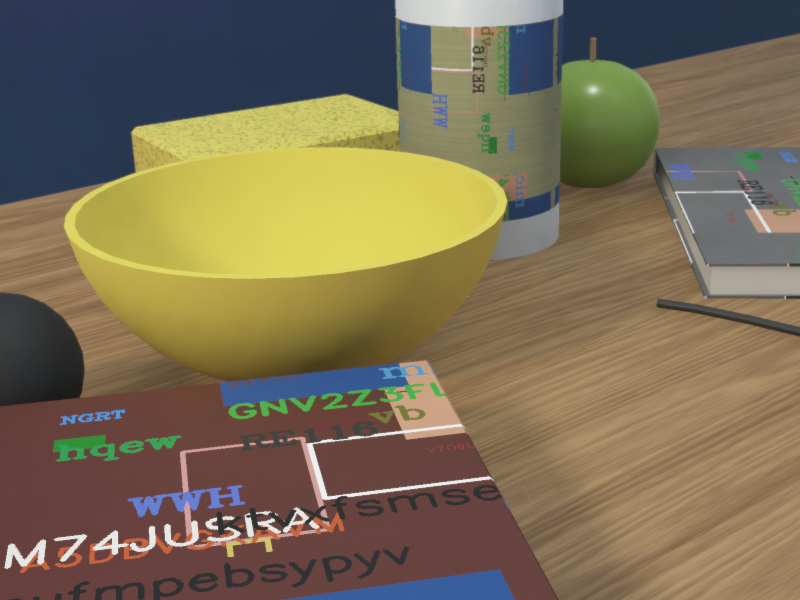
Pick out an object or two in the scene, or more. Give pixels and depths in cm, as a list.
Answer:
- bowl (286, 235): 44.2 cm

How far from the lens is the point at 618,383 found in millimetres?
371

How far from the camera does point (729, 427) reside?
343 mm

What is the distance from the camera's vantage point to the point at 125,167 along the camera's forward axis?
834 mm

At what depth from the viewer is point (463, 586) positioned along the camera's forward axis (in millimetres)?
234

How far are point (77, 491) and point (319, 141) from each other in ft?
0.901

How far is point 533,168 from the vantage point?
46.8cm

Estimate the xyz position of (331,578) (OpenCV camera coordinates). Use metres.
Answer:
(-0.013, 0.053, 0.237)

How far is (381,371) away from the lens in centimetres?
32.4

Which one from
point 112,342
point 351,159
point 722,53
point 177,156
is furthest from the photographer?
point 722,53

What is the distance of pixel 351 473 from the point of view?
0.274m

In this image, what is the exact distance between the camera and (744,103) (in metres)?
0.707

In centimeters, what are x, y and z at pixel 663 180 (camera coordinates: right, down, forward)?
(11.7, -5.3, 55.7)

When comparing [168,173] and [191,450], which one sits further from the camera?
[168,173]

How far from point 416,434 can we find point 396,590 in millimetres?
62

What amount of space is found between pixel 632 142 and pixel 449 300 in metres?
0.207

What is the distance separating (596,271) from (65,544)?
0.258 meters

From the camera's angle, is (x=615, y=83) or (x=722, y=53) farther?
(x=722, y=53)
